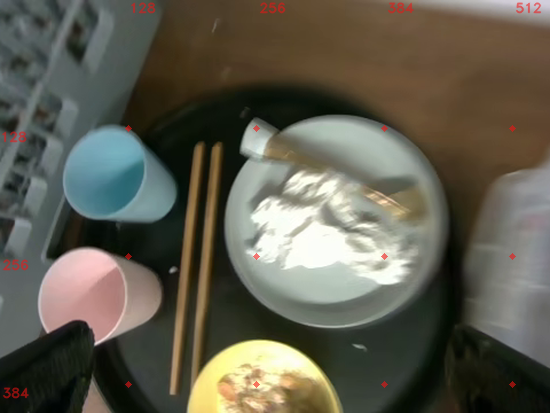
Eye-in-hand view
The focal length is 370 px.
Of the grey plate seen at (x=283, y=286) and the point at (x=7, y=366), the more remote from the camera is the grey plate seen at (x=283, y=286).
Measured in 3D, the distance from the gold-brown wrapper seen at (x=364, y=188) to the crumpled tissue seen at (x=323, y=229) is 5.3 cm.
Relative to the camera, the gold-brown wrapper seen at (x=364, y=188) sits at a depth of 34.3 cm.
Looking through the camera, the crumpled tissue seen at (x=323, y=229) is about 34.7 cm away.
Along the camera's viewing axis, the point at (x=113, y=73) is 38.7 cm out.
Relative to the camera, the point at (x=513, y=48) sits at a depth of 36.3 cm.
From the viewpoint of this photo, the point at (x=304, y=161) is 33.8 cm away.
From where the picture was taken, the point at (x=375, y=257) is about 33.7 cm away.
